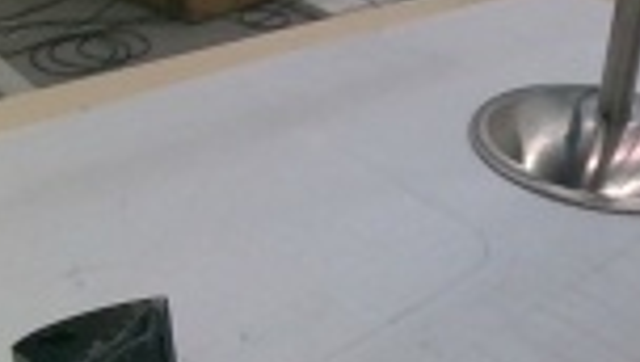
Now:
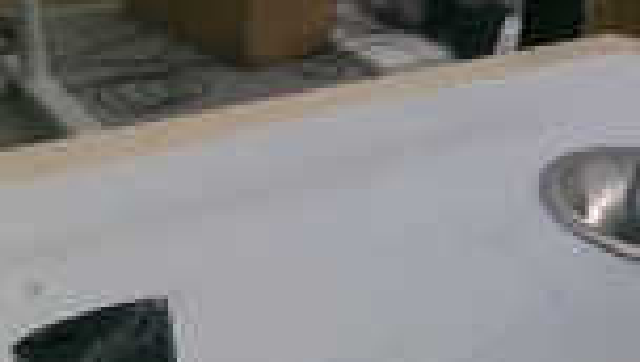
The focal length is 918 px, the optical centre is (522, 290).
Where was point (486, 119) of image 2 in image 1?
[414, 63]
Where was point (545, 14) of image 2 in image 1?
out of view
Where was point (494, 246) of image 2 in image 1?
[421, 197]
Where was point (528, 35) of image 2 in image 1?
out of view
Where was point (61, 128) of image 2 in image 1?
out of view
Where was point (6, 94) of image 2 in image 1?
out of view
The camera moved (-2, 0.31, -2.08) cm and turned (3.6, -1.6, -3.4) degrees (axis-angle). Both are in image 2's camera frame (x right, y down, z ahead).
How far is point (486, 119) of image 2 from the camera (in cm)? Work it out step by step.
Same point in image 1: (414, 63)
Lens distortion: small
With the camera's turn undone = (414, 63) rotated by (-3.6, 1.6, 3.4) degrees = (453, 119)
Disparity in x = 453 - 486 = -33 px
Pixels from centre = 453 - 522 = -69 px
Depth = (focal length × move right - pixels from centre × move ahead) / disparity = (918 × (-2) - (-69) × (-2.08)) / (-33) = (-1836 - 143.52) / (-33) = -1979.52 / (-33) = 60.0 cm
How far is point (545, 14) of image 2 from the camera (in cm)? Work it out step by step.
Same point in image 1: out of view, so can't triangulate
Depth ≈ 167.4 cm
